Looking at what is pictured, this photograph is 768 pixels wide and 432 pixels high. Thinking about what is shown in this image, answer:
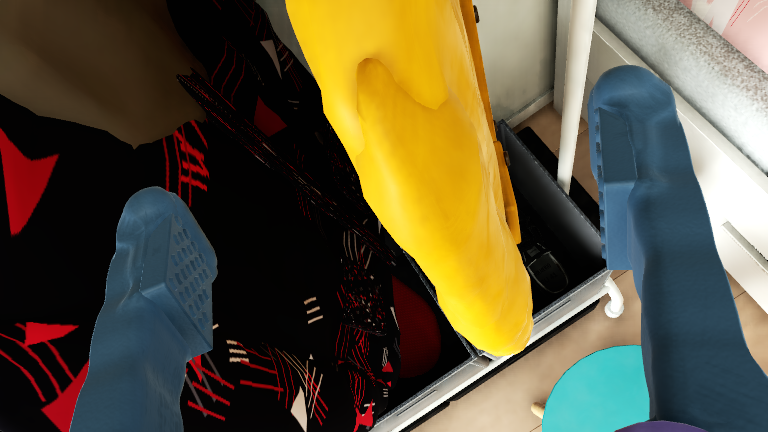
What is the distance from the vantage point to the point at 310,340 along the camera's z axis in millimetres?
513

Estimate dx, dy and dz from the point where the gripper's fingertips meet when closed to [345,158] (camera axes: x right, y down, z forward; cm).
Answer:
(-5.3, -6.9, 59.2)

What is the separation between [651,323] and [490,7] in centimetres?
110.6

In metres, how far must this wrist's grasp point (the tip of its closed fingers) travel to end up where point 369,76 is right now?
0.08

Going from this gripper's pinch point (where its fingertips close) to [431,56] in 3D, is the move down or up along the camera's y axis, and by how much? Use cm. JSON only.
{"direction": "up", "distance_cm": 5.5}

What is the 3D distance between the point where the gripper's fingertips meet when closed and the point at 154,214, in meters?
0.06

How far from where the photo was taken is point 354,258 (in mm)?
709

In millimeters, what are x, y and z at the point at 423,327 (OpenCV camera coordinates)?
(96, 270, 1276)

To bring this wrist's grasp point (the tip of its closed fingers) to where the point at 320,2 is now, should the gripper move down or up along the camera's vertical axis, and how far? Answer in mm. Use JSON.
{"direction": "up", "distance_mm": 75}

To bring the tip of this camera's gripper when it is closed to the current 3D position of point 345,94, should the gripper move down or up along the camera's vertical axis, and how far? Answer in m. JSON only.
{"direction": "up", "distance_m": 0.039}

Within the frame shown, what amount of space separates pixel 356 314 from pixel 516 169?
27.39 inches

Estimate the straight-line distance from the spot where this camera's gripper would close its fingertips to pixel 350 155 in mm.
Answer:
110

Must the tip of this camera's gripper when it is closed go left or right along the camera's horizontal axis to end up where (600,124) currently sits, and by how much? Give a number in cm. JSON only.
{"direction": "right", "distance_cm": 4.4}

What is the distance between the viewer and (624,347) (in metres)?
0.90

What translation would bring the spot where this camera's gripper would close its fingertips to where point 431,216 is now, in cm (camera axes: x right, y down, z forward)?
(1.9, 1.0, 7.6)

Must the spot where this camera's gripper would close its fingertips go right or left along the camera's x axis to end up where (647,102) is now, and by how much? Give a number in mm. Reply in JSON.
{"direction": "right", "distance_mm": 54}

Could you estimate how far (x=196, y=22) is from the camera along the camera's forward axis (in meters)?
0.40

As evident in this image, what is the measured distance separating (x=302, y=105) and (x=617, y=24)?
734 mm

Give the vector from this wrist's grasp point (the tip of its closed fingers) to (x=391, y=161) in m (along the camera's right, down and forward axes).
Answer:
(0.003, -0.011, 0.067)

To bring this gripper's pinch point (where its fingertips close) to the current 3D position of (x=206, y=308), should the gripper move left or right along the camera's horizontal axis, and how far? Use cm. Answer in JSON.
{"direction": "left", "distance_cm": 4.2}
